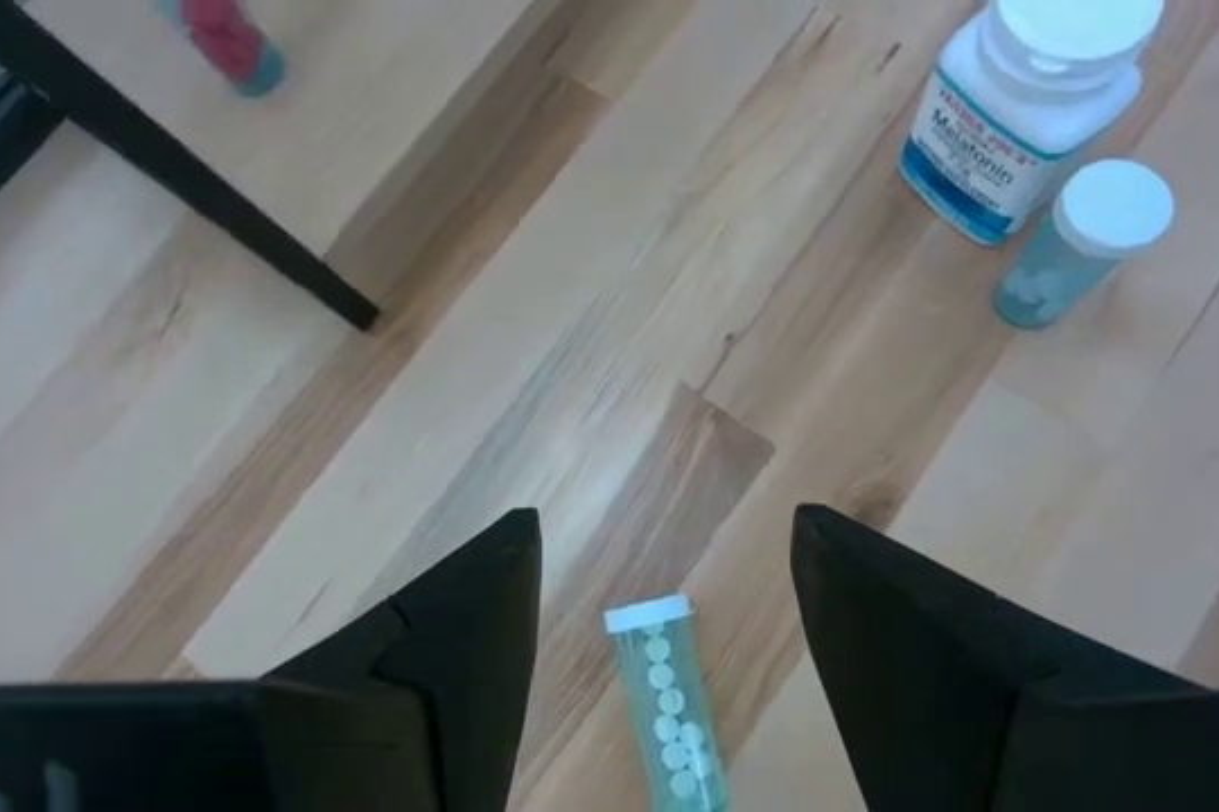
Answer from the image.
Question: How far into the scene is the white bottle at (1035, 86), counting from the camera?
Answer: 0.191 m

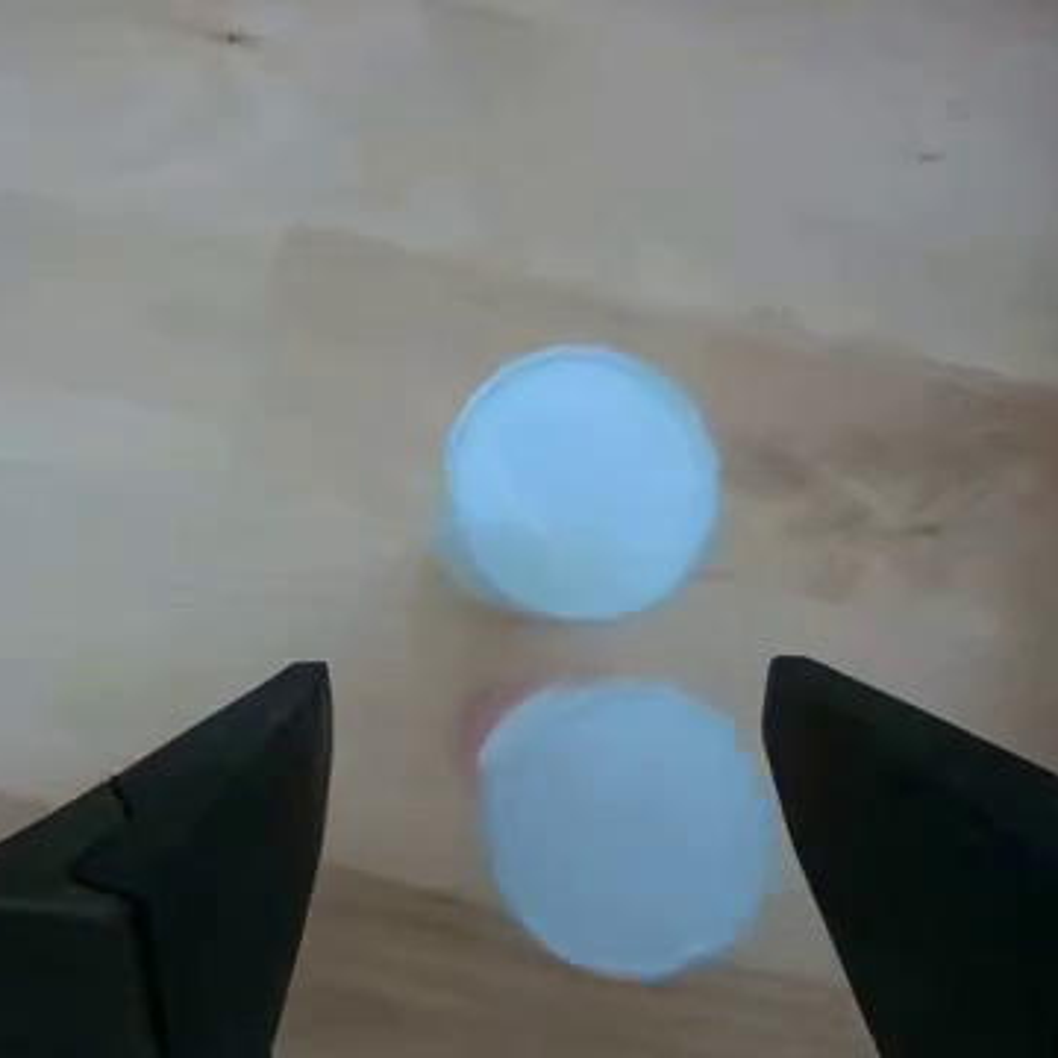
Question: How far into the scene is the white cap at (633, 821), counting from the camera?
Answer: 0.087 m

